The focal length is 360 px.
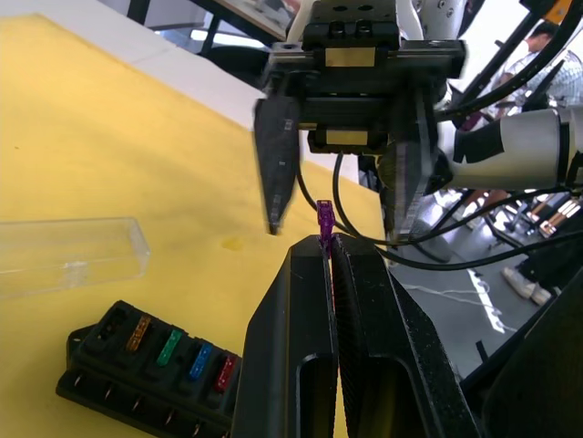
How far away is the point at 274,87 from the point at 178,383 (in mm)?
145

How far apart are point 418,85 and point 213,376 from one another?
16.7 centimetres

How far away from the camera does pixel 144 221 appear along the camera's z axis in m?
0.277

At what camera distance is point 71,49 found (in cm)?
44.9

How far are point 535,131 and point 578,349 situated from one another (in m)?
0.181

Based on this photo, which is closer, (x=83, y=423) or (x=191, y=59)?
(x=83, y=423)

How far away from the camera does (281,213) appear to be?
137 millimetres

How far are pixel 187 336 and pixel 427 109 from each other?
159 mm

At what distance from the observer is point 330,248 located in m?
0.091

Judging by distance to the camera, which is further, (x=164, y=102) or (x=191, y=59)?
(x=191, y=59)

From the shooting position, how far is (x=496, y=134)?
1.073 feet

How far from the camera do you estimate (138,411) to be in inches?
6.73

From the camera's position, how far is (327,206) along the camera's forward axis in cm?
10.5

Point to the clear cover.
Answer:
[68,255]

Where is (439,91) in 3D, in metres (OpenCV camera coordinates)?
(0.061, -0.051, 0.146)

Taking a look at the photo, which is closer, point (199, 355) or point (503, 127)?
point (199, 355)

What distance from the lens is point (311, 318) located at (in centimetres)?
6.3

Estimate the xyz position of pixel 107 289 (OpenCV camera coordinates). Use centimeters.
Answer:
(-11.3, 4.5, 22.1)
